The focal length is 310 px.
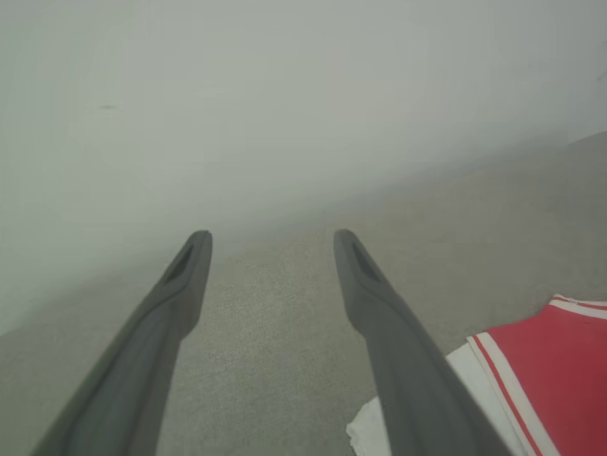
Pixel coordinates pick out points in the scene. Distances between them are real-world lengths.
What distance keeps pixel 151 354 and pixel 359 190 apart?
1.659ft

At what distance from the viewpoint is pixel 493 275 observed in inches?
12.32

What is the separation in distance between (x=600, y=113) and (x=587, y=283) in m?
0.540

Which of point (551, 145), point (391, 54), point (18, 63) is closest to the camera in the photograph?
point (18, 63)

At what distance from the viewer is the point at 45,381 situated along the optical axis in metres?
0.270

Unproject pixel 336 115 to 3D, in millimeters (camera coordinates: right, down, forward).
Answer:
(46, -161, 440)

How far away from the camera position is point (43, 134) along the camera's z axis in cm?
33.2

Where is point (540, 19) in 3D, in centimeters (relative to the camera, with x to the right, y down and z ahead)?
(35.0, -30.7, 44.7)

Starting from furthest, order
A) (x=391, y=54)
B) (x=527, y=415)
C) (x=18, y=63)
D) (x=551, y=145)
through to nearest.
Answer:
(x=551, y=145) → (x=391, y=54) → (x=18, y=63) → (x=527, y=415)

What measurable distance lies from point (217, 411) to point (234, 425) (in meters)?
0.019

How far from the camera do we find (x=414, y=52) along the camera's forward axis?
41.7cm

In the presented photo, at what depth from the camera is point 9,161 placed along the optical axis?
0.337 m

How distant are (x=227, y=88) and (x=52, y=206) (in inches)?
11.23

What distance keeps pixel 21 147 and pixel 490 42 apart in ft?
2.098

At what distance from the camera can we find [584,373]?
0.745ft

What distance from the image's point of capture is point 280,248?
1.240 feet

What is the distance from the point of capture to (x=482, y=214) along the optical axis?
1.266 feet

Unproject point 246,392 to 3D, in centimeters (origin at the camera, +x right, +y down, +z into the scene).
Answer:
(-4.7, 13.3, 25.0)

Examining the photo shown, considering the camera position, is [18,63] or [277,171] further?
[277,171]

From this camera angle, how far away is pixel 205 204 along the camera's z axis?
0.462 meters

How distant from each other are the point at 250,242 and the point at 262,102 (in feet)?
0.792

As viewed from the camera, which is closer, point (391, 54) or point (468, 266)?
point (468, 266)

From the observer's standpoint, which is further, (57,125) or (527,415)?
(57,125)
